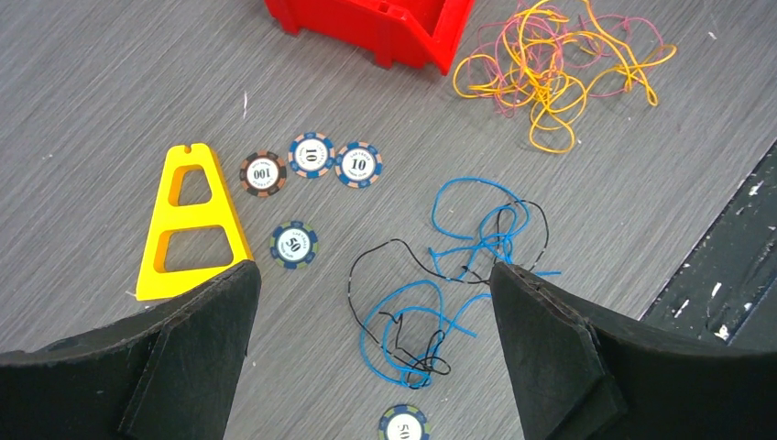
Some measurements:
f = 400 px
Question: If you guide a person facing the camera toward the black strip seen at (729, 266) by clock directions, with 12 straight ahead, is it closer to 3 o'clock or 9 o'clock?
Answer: 9 o'clock

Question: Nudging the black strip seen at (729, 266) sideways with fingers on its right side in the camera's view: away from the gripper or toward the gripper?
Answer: toward the gripper

